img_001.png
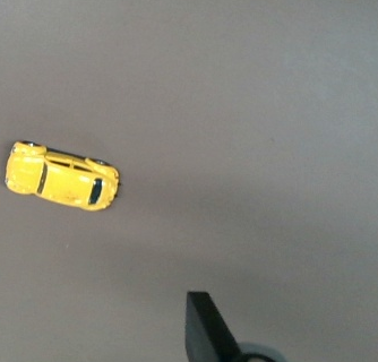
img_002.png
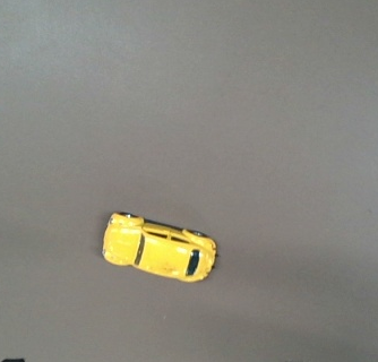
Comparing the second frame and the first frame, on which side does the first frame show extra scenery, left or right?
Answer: right
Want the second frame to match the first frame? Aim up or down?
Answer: down
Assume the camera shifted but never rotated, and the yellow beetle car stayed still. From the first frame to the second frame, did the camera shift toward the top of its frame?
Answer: yes
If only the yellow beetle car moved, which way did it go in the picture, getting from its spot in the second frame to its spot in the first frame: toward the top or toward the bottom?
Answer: toward the top
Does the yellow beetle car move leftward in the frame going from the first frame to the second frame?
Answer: no
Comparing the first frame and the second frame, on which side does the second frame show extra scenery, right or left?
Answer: left
